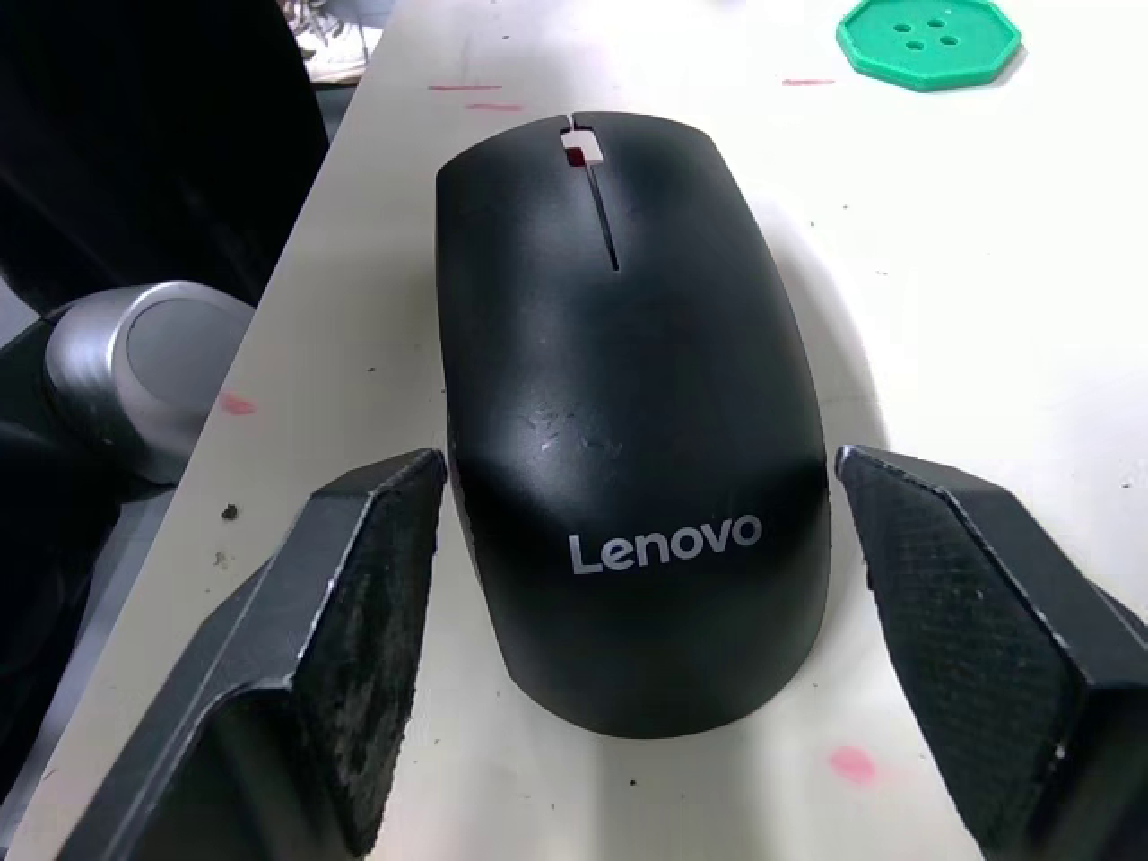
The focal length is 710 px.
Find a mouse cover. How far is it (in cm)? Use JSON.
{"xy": [630, 406], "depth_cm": 10.2}
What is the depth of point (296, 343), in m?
0.16
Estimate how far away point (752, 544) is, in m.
0.10
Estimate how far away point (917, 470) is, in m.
0.09
